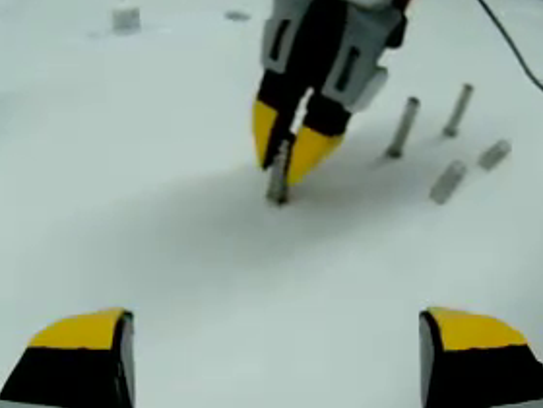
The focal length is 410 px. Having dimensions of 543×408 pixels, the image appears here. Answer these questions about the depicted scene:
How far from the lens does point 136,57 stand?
1.398ft

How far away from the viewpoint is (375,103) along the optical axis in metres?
0.429

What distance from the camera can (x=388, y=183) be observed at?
0.337m

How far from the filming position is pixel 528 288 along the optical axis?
270mm

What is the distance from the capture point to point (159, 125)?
1.134 ft

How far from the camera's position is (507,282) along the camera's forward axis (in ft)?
0.895

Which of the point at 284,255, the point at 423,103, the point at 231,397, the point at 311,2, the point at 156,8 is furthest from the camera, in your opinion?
the point at 156,8

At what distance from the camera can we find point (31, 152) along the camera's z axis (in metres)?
0.294

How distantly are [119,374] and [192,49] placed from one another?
1.442ft

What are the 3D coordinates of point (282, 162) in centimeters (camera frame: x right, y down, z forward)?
(0.7, -2.8, 27.5)

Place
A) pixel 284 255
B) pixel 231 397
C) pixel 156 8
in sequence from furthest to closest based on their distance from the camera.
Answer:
pixel 156 8 → pixel 284 255 → pixel 231 397

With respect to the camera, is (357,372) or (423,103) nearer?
(357,372)

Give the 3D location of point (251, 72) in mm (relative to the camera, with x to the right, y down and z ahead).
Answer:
(-23, -143, 435)

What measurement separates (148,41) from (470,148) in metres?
0.392

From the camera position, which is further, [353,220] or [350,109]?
[353,220]

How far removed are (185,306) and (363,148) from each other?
0.219m

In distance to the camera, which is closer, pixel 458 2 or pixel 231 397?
pixel 231 397

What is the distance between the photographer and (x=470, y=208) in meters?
0.326

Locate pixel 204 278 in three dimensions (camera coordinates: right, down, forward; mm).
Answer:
(-40, 47, 248)

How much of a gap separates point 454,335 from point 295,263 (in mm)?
176

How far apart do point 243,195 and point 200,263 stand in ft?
0.226

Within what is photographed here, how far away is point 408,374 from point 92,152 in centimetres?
27.8

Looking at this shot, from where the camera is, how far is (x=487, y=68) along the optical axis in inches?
22.42
